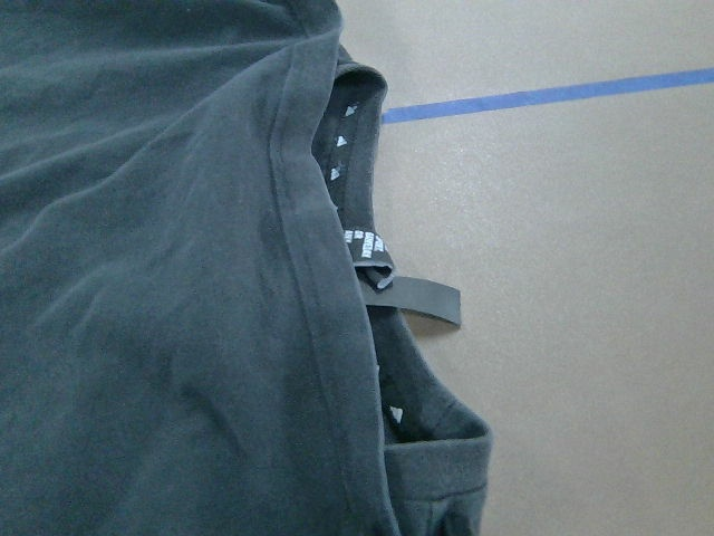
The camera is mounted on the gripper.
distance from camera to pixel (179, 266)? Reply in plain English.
I'd estimate 19.9 centimeters.
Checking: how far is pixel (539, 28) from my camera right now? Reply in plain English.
Close to 29.1 centimeters.
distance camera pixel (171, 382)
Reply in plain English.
Maybe 18.2 centimeters.
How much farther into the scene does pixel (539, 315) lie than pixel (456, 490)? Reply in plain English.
Depth difference is 3.7 centimeters.
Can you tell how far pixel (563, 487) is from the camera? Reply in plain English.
It's roughly 17.3 centimeters from the lens.
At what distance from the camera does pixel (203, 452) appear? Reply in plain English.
Maybe 17.2 centimeters.
